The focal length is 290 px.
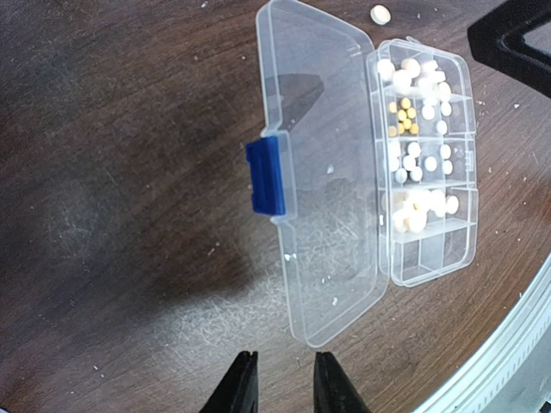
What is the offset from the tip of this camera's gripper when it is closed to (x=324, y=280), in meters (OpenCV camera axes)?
(0.019, -0.020, 0.047)

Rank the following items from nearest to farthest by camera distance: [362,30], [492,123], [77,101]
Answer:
1. [77,101]
2. [362,30]
3. [492,123]

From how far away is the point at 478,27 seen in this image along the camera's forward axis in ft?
0.263

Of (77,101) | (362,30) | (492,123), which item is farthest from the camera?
(492,123)

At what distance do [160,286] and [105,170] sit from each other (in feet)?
0.186

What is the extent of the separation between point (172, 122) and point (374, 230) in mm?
110

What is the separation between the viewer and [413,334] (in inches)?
6.76

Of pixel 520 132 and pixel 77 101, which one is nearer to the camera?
pixel 77 101

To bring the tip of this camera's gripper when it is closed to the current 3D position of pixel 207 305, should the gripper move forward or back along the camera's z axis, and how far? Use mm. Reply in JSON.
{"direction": "forward", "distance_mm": 35}

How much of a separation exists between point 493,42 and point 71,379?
252 mm

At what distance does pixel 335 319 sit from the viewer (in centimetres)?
14.7

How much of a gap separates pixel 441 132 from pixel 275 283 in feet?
0.417

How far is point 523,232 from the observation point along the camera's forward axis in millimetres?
204

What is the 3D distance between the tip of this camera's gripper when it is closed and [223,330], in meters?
0.049

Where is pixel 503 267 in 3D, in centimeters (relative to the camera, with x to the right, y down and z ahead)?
(19.0, 4.5, 19.8)

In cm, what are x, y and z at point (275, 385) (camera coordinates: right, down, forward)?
(-0.5, 9.7, 14.5)

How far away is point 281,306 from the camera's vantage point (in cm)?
13.9

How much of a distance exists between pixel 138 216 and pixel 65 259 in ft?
0.138

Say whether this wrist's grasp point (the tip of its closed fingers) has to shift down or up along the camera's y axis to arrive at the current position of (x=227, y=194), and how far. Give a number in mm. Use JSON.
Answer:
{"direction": "up", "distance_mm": 62}

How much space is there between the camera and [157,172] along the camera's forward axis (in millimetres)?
113

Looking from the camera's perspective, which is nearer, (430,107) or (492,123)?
(430,107)

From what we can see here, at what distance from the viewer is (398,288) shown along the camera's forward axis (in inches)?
6.31

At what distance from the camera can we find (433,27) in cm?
14.4

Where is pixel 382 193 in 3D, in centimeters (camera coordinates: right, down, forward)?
(5.0, -1.1, 13.9)

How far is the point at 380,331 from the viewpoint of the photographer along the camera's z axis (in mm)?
162

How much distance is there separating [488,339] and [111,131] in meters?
0.326

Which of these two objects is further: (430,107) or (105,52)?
(430,107)
